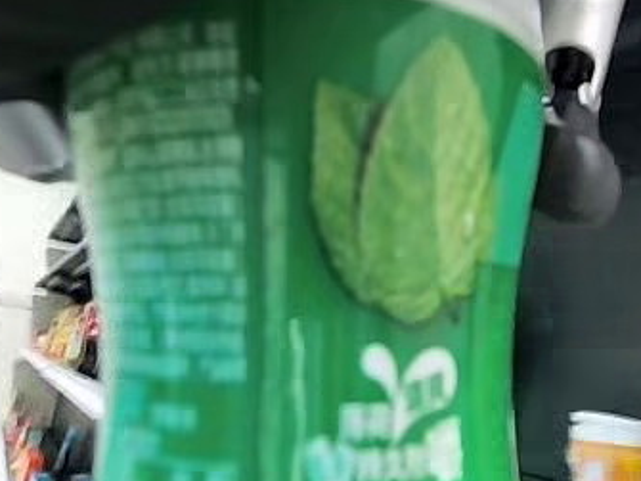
The camera is separated from pixel column 511, row 133 by seven centimetres.
The camera is separated from pixel column 569, row 161 by ten centimetres.
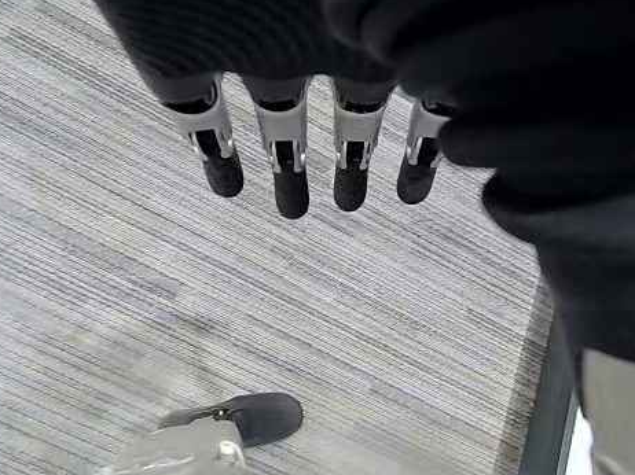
The camera is separated from pixel column 264, row 261 by sixty centimetres.
The camera is separated from pixel column 246, row 184 by sixty-three centimetres.
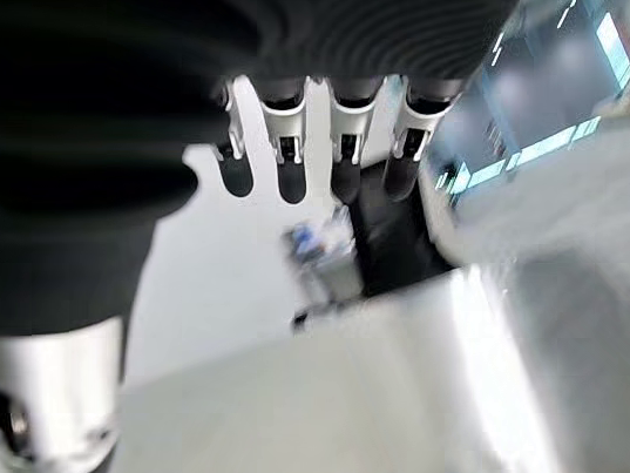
The camera is separated from pixel column 492, row 407 by twenty-two centimetres.
The camera is separated from pixel column 99, row 403 by eight centimetres.
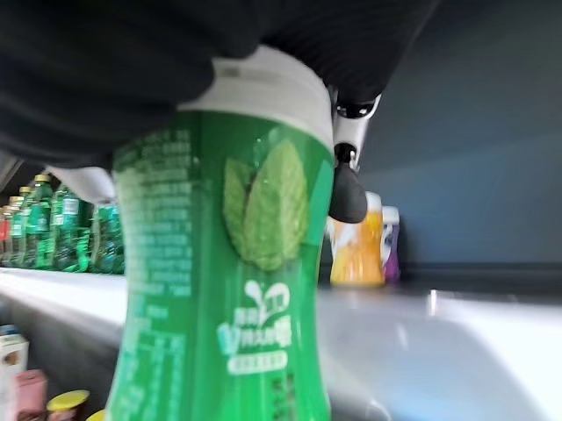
The camera is separated from pixel column 270, row 170 by six centimetres.
The camera is separated from pixel column 342, row 361 by seventeen centimetres.
